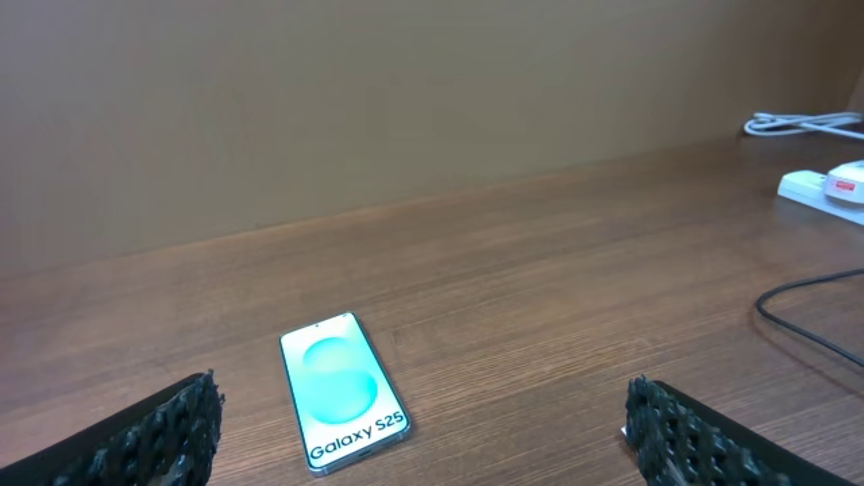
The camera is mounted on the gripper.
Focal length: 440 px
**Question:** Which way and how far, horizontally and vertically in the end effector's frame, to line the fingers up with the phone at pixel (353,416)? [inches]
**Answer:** left by 2.1 in, down by 6.5 in

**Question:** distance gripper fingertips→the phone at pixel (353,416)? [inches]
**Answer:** 9.0 in

